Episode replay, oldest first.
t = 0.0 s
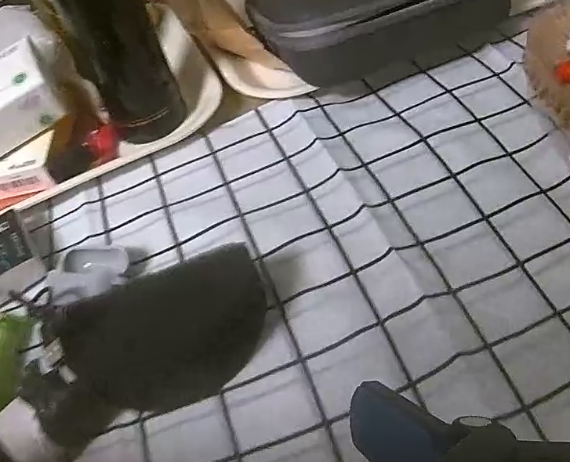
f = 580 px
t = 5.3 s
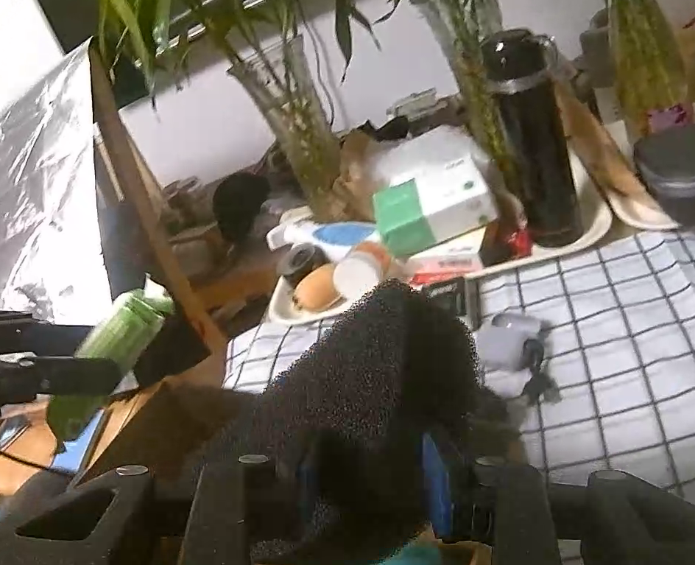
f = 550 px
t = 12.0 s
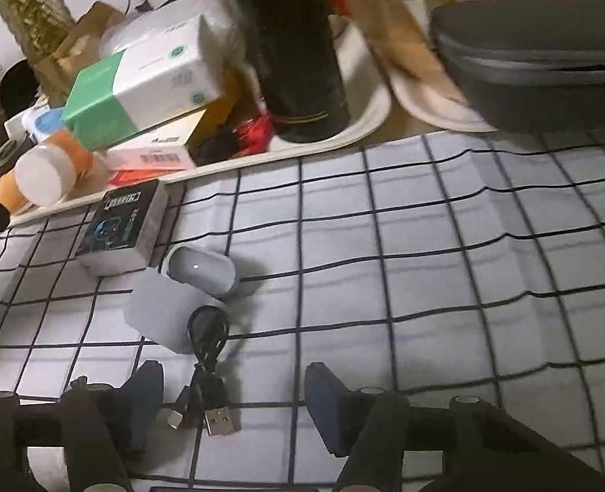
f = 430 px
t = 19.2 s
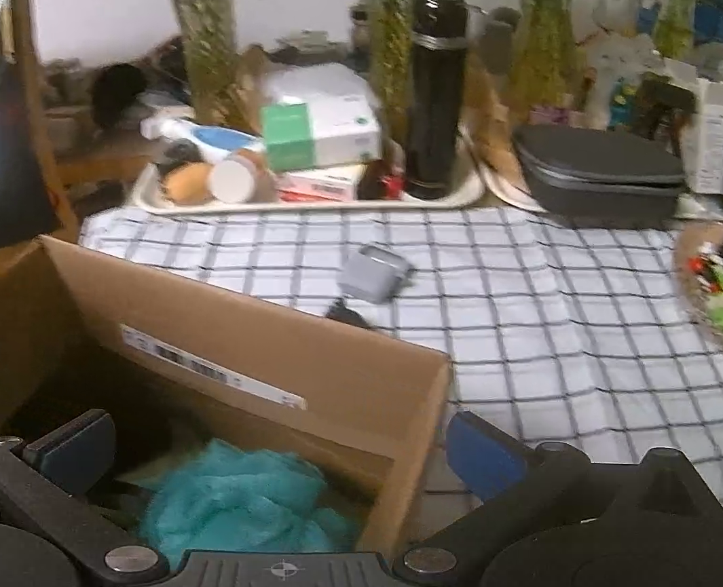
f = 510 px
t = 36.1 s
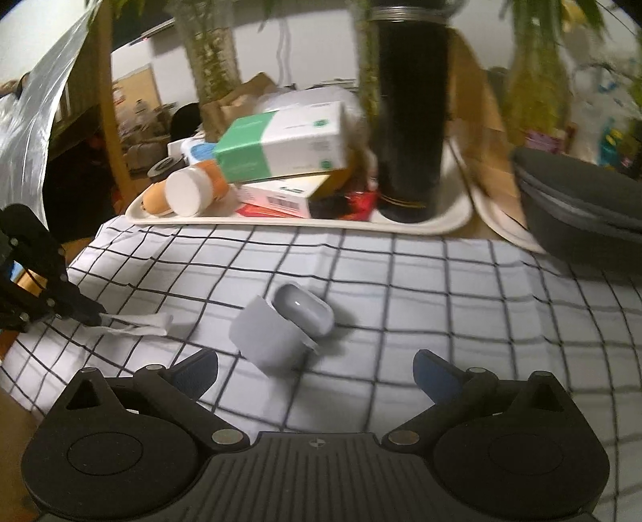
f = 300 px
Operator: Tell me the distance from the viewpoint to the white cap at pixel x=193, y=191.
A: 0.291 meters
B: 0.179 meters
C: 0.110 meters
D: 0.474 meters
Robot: A
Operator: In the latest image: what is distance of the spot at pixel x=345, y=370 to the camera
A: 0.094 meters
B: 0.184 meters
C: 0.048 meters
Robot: B
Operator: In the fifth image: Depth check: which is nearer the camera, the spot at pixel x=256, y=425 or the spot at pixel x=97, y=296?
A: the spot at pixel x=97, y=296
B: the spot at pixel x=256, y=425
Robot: B
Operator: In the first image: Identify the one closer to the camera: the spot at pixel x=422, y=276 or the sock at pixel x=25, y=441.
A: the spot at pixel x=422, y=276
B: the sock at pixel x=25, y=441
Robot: B
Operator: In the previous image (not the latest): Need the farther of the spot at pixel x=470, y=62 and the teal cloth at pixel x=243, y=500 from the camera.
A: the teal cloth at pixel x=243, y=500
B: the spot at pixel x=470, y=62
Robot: B
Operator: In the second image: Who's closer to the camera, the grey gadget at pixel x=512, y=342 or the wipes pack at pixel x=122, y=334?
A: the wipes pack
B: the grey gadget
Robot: A
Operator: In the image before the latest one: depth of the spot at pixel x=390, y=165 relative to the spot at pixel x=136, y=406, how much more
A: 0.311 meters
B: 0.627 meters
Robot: A
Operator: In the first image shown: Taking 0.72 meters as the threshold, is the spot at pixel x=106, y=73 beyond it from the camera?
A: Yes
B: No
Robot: B
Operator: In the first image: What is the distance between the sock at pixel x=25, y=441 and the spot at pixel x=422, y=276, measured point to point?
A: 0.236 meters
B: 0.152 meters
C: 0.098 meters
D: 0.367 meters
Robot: A
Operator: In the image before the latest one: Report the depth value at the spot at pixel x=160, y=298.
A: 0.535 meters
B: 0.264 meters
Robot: B
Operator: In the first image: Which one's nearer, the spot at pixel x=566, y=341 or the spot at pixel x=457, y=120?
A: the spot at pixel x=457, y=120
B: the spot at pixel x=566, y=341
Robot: B
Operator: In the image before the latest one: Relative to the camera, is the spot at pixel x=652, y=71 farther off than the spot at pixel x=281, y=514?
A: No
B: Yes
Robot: B
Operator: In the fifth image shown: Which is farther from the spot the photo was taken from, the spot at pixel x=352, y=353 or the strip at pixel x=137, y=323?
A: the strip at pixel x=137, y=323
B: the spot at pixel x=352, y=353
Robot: A
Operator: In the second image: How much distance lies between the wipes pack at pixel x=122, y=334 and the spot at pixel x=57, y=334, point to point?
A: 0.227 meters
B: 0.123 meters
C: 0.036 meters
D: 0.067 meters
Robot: D
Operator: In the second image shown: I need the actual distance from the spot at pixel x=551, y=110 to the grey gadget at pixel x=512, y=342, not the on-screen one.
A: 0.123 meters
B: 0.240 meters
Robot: B
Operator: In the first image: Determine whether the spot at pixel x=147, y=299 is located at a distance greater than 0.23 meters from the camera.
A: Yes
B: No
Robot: A
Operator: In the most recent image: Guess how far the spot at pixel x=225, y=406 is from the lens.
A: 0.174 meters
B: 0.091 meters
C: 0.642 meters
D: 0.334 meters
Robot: A
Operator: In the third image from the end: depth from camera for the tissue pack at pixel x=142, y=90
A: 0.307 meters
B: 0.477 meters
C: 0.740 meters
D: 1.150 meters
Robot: A
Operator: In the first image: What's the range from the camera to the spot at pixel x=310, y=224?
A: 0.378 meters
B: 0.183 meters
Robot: A
